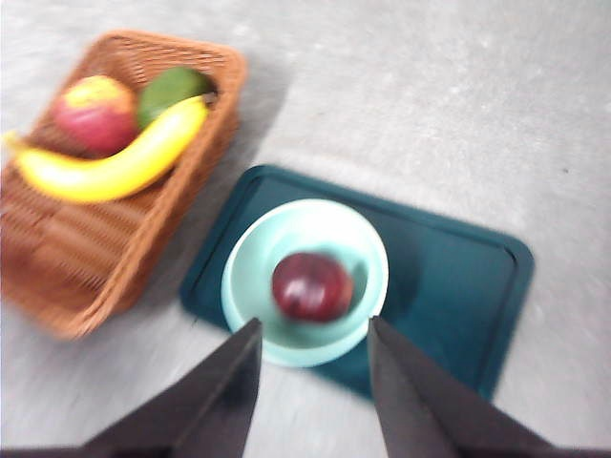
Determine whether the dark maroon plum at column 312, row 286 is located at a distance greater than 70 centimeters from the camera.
No.
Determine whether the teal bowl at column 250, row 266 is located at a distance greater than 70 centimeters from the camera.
No.
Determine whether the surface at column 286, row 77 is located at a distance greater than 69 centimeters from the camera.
No.
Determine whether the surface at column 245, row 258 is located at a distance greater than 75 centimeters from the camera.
No.
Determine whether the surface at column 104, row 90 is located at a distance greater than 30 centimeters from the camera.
Yes.
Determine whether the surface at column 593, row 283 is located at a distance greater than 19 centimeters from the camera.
Yes.
